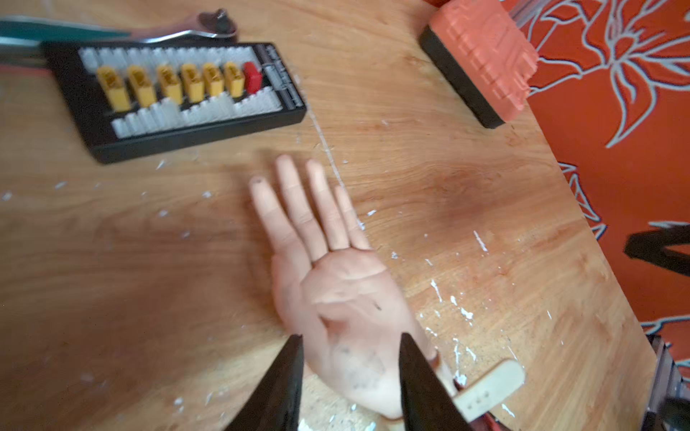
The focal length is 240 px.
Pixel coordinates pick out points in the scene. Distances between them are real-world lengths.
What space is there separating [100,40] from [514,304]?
0.433 meters

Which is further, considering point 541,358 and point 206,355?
point 541,358

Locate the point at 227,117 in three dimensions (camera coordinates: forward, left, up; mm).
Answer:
(176, 89, 62)

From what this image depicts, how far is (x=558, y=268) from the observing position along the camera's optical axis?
1.213ft

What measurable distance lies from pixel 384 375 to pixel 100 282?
0.529ft

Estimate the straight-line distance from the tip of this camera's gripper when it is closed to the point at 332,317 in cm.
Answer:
5.2

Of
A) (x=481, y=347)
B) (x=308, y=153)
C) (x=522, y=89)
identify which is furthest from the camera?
(x=522, y=89)

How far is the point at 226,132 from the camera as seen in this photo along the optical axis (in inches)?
7.07

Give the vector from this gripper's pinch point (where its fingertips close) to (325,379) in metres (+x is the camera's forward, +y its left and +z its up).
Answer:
(0.037, 0.013, -0.037)

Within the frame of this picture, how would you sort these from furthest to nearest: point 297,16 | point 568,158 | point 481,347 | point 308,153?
point 568,158, point 297,16, point 481,347, point 308,153

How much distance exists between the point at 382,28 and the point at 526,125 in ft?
1.195

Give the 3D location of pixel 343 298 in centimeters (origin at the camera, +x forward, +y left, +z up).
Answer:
(15.5, 0.4, -5.4)

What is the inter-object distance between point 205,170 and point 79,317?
98mm

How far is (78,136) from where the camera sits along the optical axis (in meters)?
0.144

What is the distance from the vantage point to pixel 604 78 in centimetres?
51.9

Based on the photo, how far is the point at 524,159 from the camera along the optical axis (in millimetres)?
441

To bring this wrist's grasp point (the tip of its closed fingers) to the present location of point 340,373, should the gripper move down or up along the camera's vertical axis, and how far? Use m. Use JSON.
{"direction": "down", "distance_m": 0.033}

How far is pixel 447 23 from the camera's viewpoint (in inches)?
13.66

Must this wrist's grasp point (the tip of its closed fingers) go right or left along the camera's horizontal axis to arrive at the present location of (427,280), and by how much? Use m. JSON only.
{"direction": "right", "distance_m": 0.077}

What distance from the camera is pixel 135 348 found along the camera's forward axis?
0.126 m

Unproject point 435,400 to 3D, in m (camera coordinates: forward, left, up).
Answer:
(0.063, -0.022, -0.047)

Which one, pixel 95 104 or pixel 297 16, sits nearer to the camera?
pixel 95 104

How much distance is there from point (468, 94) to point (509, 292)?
28.0 cm

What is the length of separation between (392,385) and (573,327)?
355 millimetres

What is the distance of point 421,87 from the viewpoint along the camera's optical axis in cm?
35.1

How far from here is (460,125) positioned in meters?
0.370

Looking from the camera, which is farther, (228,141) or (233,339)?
(228,141)
